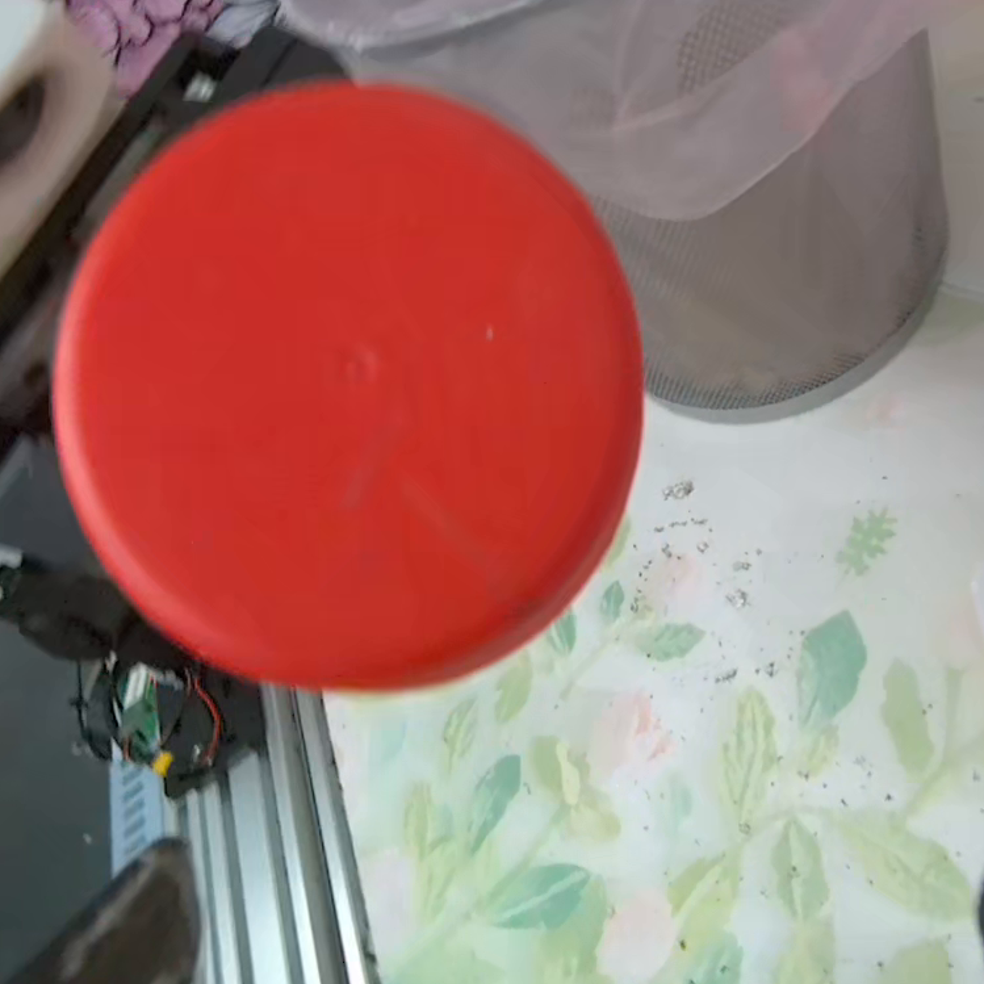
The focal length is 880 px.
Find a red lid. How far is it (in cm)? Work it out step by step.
Location: (344, 377)
Edge pixels: (348, 86), (348, 687)
Size in pixels = 687 - 86 = 601 px
True size: about 5.9 cm
Distance = focal length * true size / size in pixels = 880 * 5.9 / 601 = 8.6 cm
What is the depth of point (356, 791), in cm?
48.4
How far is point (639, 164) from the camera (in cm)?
31.2
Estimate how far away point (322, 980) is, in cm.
43.9
